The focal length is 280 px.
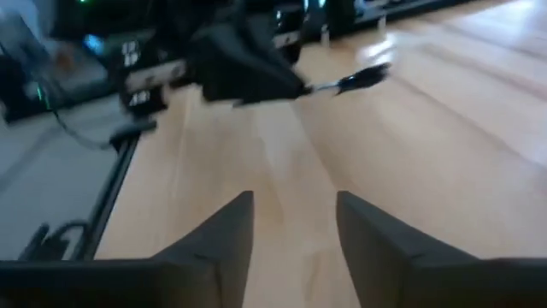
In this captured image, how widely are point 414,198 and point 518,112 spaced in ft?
0.48

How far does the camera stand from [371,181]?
0.710 feet

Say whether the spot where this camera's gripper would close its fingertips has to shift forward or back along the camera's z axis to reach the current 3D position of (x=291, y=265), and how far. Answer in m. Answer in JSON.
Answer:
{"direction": "forward", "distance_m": 0.066}

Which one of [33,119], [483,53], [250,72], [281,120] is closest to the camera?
[250,72]

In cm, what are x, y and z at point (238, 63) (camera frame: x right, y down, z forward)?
(-2.3, -6.7, 20.0)

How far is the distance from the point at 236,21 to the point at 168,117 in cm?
20.4

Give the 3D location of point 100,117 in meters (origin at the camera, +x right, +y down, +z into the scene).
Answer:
(-0.270, -0.061, 0.436)

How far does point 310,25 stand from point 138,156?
0.38 m

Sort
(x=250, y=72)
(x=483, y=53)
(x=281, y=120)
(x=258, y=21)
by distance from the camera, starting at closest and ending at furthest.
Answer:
(x=250, y=72) → (x=258, y=21) → (x=281, y=120) → (x=483, y=53)

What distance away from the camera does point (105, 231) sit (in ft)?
0.76

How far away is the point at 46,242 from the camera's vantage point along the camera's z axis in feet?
0.61

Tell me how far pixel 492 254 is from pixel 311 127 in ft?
0.59

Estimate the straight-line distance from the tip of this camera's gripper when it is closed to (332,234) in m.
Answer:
0.09

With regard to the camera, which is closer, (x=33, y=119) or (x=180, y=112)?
(x=180, y=112)

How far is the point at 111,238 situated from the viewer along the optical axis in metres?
0.23

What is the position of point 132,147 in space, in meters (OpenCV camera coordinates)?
(-0.169, -0.010, 0.337)

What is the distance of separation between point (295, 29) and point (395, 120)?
0.439 ft

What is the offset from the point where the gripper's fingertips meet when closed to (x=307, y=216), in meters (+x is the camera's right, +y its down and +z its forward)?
(0.016, 0.026, 0.094)

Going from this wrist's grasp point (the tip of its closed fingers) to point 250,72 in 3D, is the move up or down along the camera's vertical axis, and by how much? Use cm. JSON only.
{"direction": "up", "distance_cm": 7.9}

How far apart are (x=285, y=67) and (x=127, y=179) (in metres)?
0.20

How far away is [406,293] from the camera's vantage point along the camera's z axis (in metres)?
0.06

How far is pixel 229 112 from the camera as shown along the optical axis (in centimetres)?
35.6

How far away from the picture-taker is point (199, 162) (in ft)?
0.93

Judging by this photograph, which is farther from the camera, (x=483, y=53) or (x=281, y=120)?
(x=483, y=53)

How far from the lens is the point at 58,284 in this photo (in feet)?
0.11

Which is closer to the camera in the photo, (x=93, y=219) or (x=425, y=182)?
(x=425, y=182)

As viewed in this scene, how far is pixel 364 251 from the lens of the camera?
81mm
